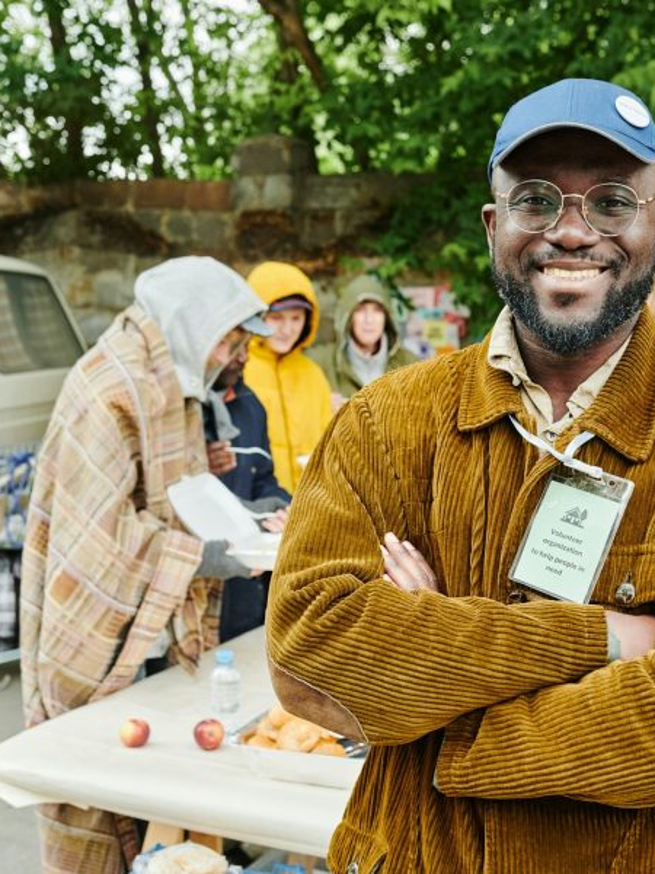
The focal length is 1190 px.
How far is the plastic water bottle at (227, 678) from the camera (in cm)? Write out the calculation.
Opposite edges: (222, 648), (222, 717)
True size ≈ 17.2 cm
Size in pixels = 717 - 648 = 69 px
Distance from the camera = focal length × true size / size in pixels = 1190 × 17.2 / 69 = 296.6 cm
